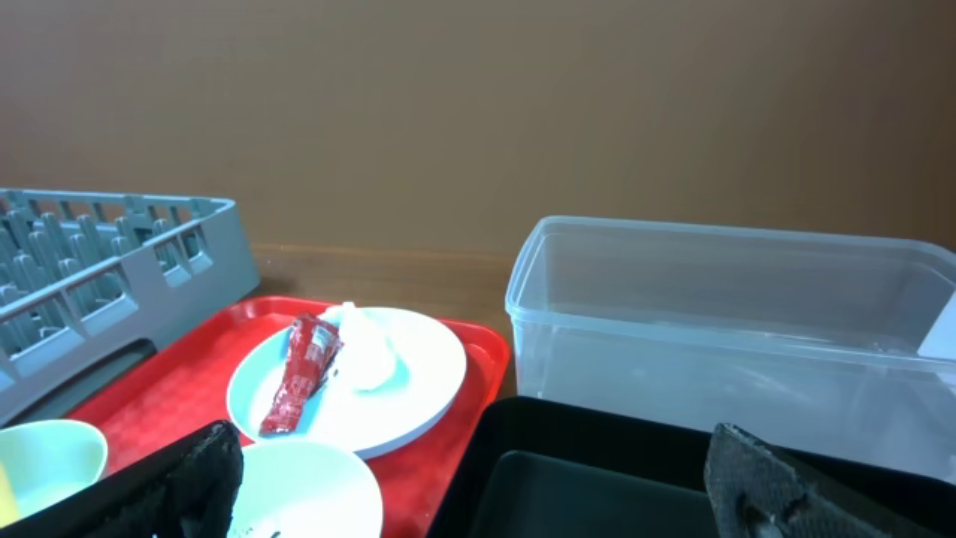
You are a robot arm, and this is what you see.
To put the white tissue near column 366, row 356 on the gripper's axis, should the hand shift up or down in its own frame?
down
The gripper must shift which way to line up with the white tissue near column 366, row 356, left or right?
left
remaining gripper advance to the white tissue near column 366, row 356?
10.8in
